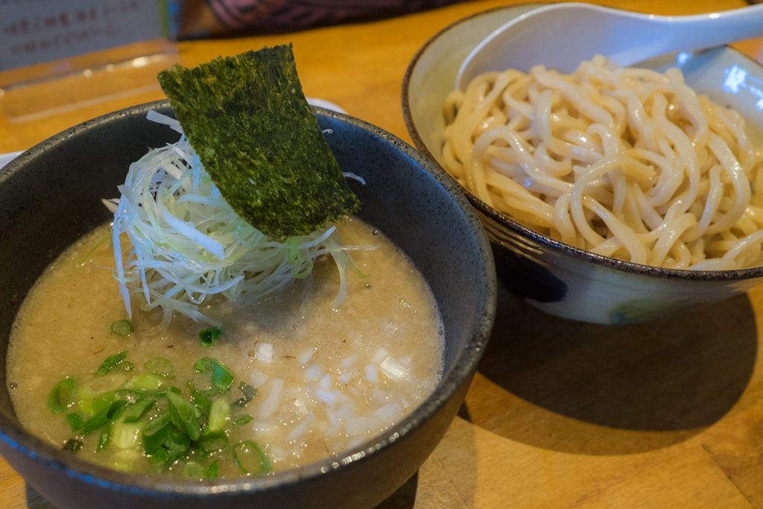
Q1. What is the maximum extent of the shredded white leek seen at <199, 240>? In mm, please.
A1. 85mm

Q2. What is the maximum extent of the sliced green onion seen at <183, 416>? In mm, please.
A2. 17mm

Q3. What is the maximum extent of the green herb garnish seen at <162, 418>? In mm, please.
A3. 65mm

